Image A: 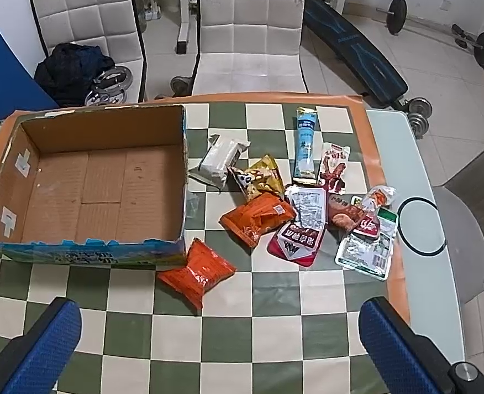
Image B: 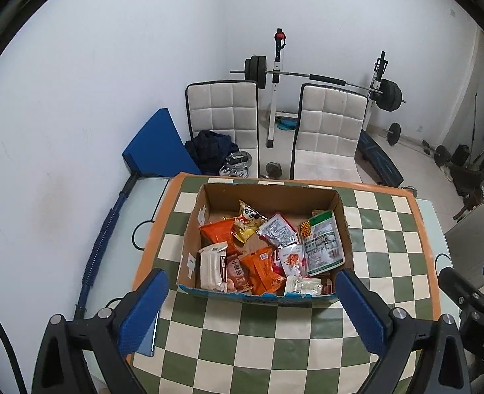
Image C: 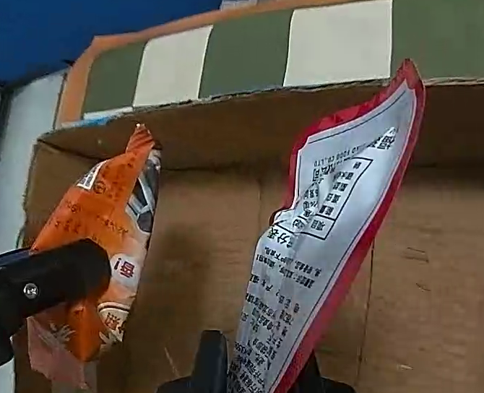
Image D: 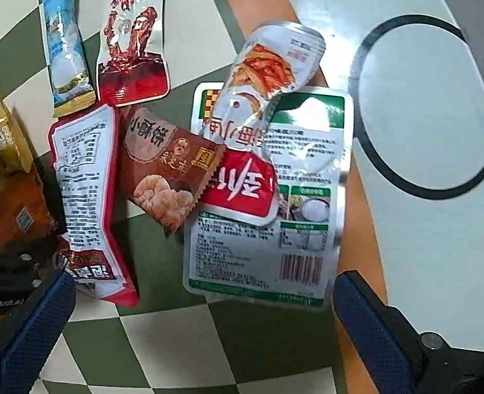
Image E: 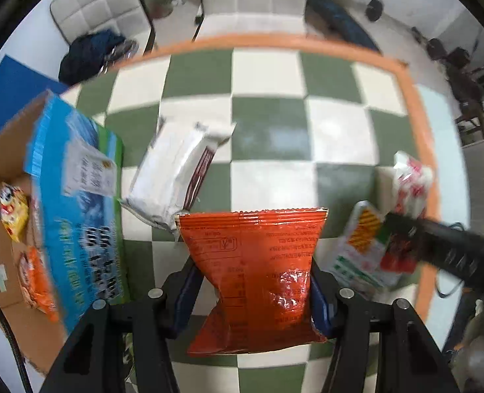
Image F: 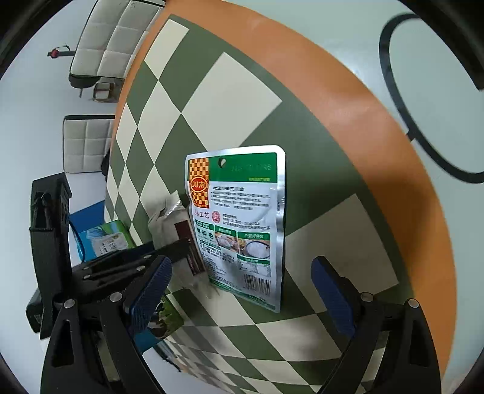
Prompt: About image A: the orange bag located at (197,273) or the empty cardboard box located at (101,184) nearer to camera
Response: The nearer one is the orange bag.

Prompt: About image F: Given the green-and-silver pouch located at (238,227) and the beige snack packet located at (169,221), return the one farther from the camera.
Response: That's the beige snack packet.

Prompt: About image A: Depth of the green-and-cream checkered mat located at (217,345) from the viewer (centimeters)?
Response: It's 47.0 centimeters away.

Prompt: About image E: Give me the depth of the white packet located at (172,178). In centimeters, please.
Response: Depth: 16.1 centimeters.

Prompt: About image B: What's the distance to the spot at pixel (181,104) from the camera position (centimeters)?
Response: Close to 96.0 centimeters.

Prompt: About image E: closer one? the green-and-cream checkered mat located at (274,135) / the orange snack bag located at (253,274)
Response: It's the orange snack bag.

